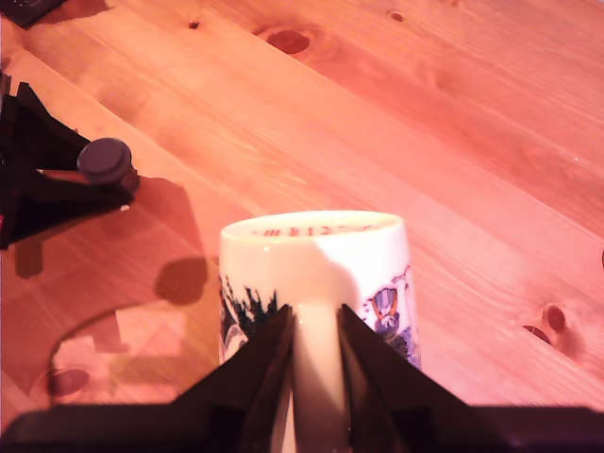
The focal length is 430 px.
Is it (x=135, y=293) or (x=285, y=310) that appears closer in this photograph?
(x=285, y=310)

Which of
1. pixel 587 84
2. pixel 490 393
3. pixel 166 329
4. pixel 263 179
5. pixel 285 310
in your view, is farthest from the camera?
pixel 587 84

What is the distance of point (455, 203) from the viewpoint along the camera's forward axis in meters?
0.326

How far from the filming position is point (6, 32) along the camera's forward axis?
0.411 meters

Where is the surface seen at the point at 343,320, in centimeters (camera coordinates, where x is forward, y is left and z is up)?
(11.8, -1.0, -2.6)

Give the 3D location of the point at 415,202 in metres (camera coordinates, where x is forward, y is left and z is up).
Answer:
(0.327, -0.082, 0.018)

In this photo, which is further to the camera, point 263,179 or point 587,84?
point 587,84

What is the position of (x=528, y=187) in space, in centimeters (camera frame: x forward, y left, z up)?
(33.0, -16.8, 3.0)

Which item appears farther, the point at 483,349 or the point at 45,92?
the point at 45,92

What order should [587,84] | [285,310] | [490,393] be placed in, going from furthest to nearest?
[587,84]
[490,393]
[285,310]

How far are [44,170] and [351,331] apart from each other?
0.298 meters

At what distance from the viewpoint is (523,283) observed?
300 mm

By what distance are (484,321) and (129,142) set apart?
304mm

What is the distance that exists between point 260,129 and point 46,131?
153mm

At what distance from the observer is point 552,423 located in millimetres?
54

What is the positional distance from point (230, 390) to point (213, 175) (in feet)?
0.904

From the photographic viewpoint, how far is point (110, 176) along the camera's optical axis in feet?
0.984

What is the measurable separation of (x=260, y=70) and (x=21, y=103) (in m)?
0.187

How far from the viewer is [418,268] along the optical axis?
0.306 m

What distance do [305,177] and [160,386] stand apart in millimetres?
180

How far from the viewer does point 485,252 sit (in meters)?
0.310

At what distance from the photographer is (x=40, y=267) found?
12.36 inches

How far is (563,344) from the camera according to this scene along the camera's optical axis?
28.2 centimetres
